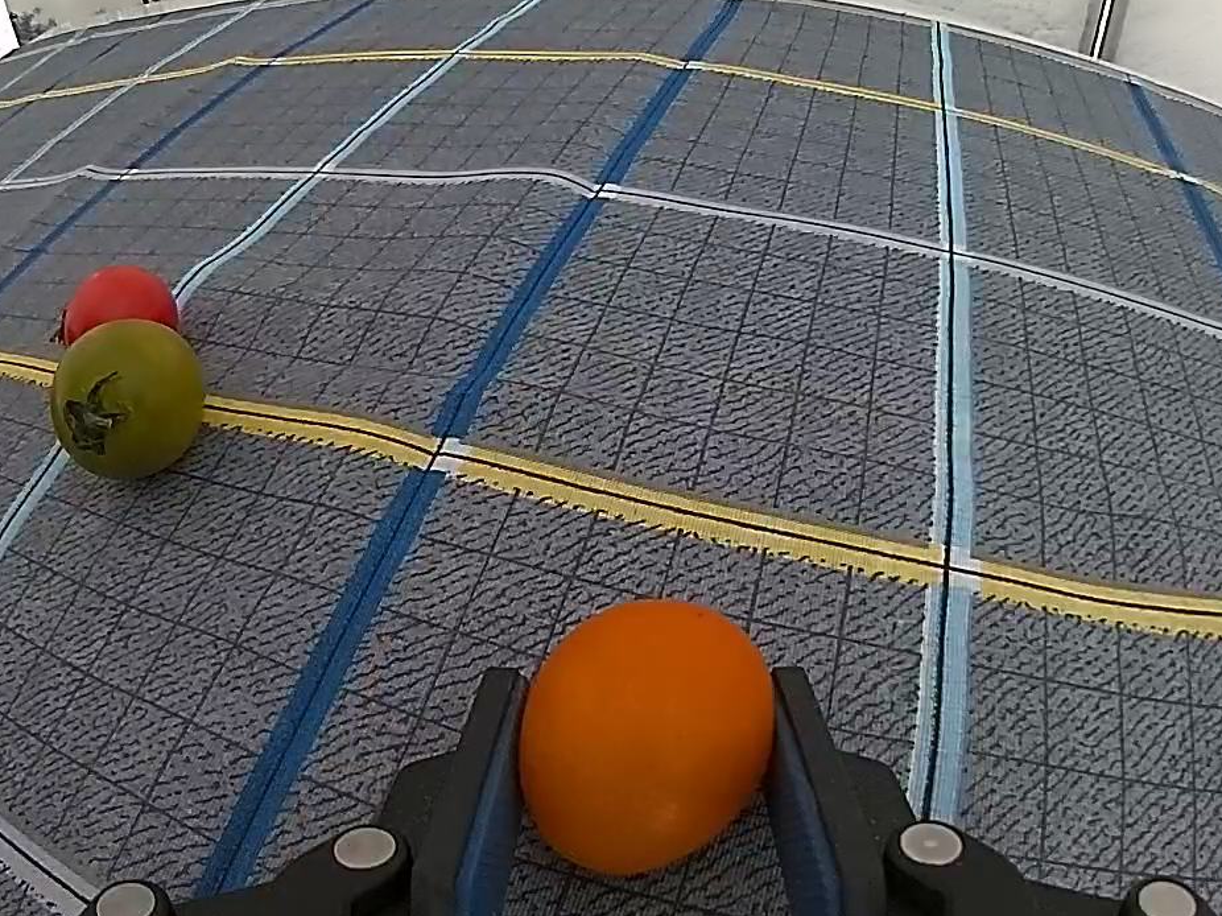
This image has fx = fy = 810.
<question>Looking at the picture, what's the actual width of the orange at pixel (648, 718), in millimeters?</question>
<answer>32</answer>
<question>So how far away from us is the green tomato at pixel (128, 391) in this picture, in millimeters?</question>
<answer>141</answer>
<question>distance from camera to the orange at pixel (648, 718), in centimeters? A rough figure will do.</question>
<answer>10</answer>
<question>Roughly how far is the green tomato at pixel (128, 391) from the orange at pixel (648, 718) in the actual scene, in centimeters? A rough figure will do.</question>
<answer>12</answer>
